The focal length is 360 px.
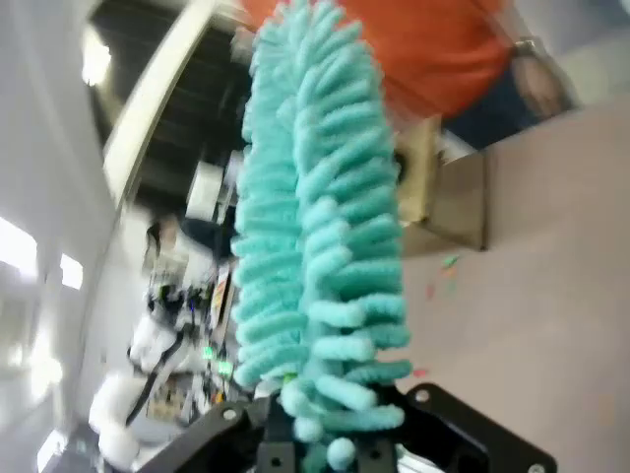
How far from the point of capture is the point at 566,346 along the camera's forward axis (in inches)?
15.31

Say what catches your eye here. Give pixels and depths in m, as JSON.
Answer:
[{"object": "duster", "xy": [315, 227], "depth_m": 0.119}]

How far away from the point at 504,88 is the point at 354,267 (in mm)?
725

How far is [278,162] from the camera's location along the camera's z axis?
5.25 inches

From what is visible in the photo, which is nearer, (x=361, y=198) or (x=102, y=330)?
(x=361, y=198)

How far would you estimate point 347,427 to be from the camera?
9.2 centimetres

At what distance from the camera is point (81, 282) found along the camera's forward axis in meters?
4.150

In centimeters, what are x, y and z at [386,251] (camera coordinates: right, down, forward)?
(2.4, 0.3, 12.0)

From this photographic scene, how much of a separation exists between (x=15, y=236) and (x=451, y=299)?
9.527 ft

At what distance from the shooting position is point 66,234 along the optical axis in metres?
3.135

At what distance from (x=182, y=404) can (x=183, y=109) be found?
15.290ft

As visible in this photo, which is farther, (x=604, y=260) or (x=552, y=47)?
(x=552, y=47)

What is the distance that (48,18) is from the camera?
136.6 centimetres

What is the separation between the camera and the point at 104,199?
4216 mm

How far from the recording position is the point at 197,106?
5572mm

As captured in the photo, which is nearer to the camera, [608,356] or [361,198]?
[361,198]

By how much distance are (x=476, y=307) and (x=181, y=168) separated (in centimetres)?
572.0

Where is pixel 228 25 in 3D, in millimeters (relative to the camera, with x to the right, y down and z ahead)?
(-1638, -4116, 5689)
